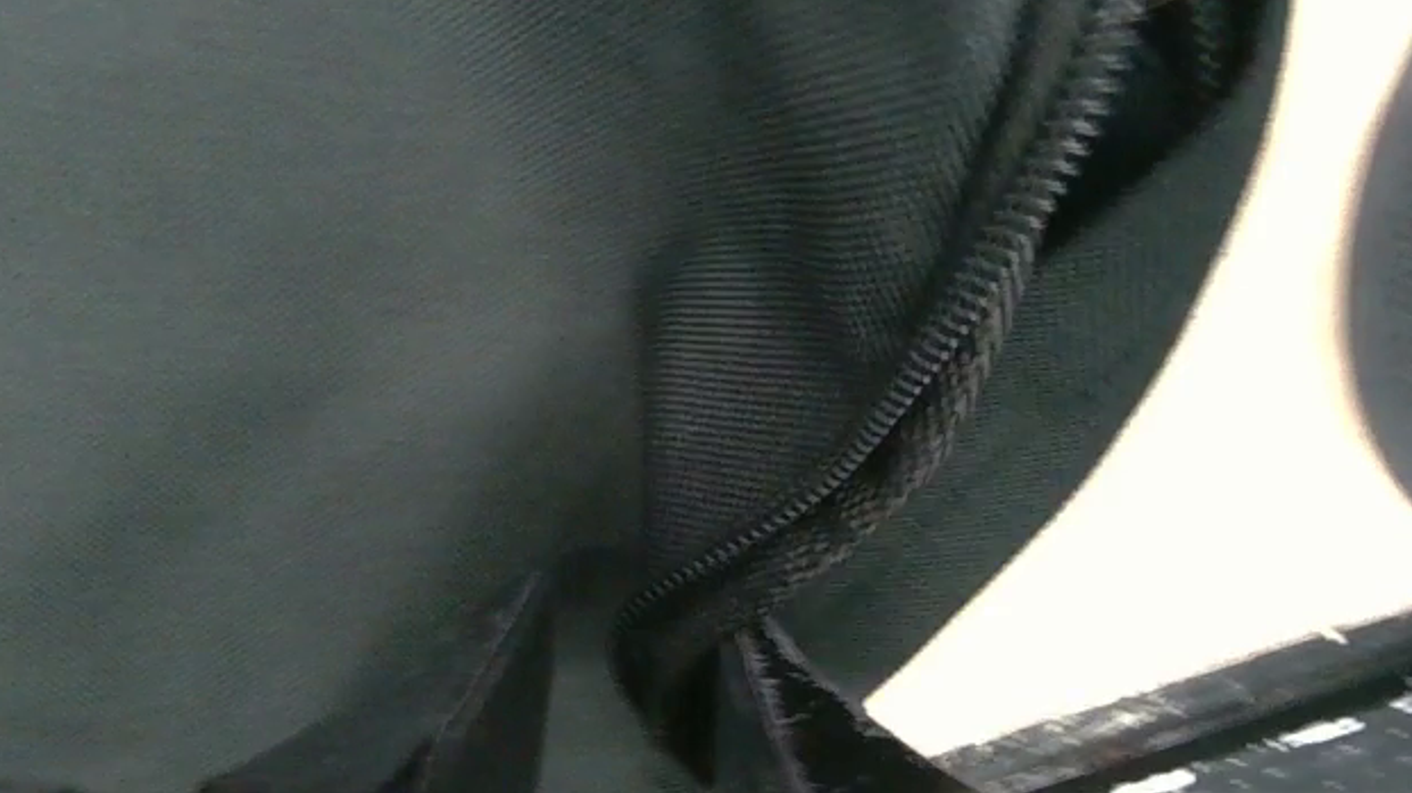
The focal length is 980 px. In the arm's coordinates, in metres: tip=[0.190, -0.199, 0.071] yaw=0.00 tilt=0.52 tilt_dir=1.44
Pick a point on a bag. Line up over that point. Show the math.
Bag: pixel (374, 269)
Spot straight below the gripper: (621, 484)
Gap right in the image ≈ -0.043 m
Gap up in the image ≈ 0.043 m
Image right, in the arm's axes = (cos(yaw), sin(yaw)) = (cos(0.00), sin(0.00)) = (1.000, 0.000)
Image up, in the arm's axes = (-sin(yaw), cos(yaw)) = (0.000, 1.000)
Move = gap right × image right + gap up × image up = -0.043 × (1.000, 0.000) + 0.043 × (0.000, 1.000) = (-0.043, 0.043) m
Target = tip + move = (0.190, -0.199) + (-0.043, 0.043) = (0.147, -0.156) m
Length of the move = √((-0.043)² + 0.043²) = 0.061 m
Lined up before the move (within 0.02 m)? 0.061 ≥ 0.02, so no
